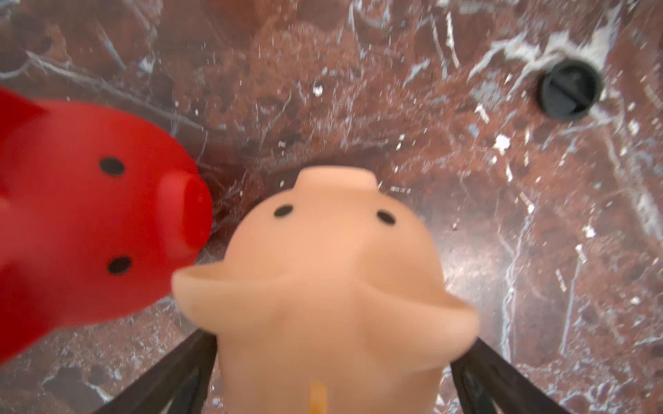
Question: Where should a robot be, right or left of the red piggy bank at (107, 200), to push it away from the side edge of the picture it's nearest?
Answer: left

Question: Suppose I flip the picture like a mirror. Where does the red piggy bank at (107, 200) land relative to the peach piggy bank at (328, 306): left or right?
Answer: right

